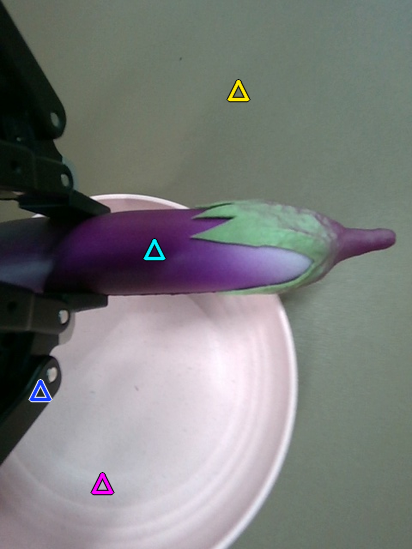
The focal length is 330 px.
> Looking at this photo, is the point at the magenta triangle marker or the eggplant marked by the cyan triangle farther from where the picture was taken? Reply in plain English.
The point at the magenta triangle marker is deeper.
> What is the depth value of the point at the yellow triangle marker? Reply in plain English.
Its depth is about 23.9 cm.
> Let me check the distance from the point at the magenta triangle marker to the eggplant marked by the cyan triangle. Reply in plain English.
My estimate is 13.4 cm.
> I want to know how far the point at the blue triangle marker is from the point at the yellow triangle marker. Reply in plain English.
About 23.2 cm.
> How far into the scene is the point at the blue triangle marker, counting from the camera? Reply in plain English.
About 10.4 cm.
